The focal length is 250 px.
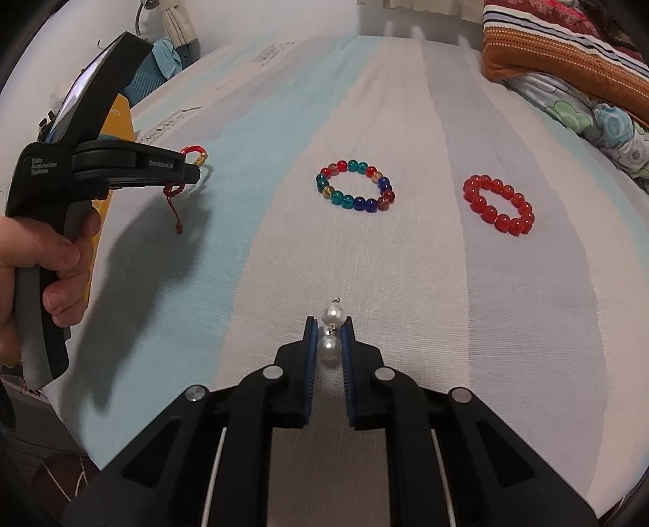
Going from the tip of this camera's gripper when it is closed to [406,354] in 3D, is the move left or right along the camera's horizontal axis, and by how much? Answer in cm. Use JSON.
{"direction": "right", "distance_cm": 4.1}

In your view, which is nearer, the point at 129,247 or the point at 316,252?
the point at 316,252

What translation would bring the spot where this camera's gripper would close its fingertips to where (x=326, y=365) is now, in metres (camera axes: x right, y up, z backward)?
(-0.004, -0.019, 0.000)

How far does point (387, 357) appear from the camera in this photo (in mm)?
129

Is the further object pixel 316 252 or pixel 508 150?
pixel 508 150

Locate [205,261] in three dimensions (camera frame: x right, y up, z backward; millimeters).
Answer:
(-95, 1, -171)

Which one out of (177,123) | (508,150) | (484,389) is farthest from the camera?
(177,123)

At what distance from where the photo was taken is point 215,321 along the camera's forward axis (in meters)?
0.146

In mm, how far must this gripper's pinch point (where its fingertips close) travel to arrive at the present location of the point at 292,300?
36

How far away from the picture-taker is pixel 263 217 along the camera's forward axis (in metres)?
0.190

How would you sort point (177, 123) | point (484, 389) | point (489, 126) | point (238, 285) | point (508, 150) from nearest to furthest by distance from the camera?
point (484, 389), point (238, 285), point (508, 150), point (489, 126), point (177, 123)

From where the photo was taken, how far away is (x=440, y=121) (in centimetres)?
28.6

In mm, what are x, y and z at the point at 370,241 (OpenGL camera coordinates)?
(27, 15, -171)

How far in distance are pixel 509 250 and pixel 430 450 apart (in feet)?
0.566

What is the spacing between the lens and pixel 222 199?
20.7cm

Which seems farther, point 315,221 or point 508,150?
point 508,150

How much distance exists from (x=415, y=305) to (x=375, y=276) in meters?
0.031

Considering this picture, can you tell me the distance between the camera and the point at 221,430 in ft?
0.197

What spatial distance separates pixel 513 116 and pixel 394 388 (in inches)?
21.34

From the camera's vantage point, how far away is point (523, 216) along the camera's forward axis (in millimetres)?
172

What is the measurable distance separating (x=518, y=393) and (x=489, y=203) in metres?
0.159

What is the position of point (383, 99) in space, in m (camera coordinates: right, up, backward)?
(0.084, 0.266, -0.336)

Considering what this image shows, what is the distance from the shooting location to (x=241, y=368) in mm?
130

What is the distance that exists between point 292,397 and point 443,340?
100mm

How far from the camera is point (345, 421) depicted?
0.112m

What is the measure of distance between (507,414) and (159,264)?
27.5cm

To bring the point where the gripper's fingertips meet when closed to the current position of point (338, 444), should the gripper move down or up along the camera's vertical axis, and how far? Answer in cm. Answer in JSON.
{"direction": "down", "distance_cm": 5.8}
